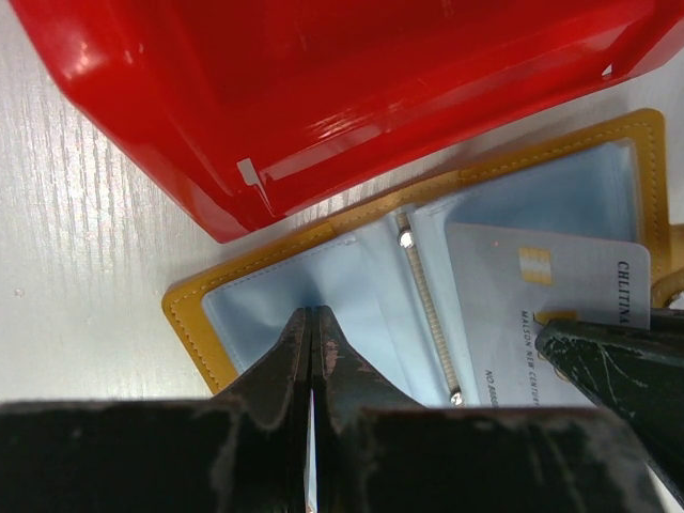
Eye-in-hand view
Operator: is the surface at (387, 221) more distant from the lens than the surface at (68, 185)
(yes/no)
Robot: Yes.
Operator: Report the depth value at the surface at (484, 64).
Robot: ~9.6 cm.
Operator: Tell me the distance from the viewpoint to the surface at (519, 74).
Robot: ~10.4 cm.
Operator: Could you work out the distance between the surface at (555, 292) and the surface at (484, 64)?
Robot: ~6.5 cm.
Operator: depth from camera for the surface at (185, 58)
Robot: ~11.5 cm.
